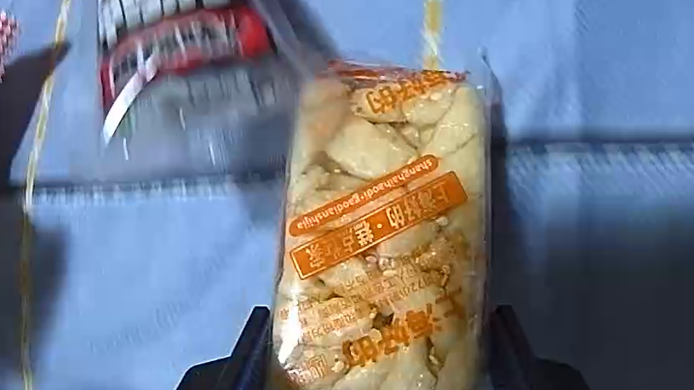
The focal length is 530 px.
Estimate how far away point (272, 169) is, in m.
0.158
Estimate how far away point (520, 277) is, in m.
0.142
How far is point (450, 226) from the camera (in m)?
0.110
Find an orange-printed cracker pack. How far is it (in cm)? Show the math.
Position in the image: (380, 299)
Opposite edges: (284, 235), (486, 250)
Apparent size = √((486 - 284)² + (250 - 235)²) = 203 px
True size ≈ 4.4 cm
Distance from the camera = focal length × true size / apparent size = 530 × 4.4 / 203 = 11.5 cm
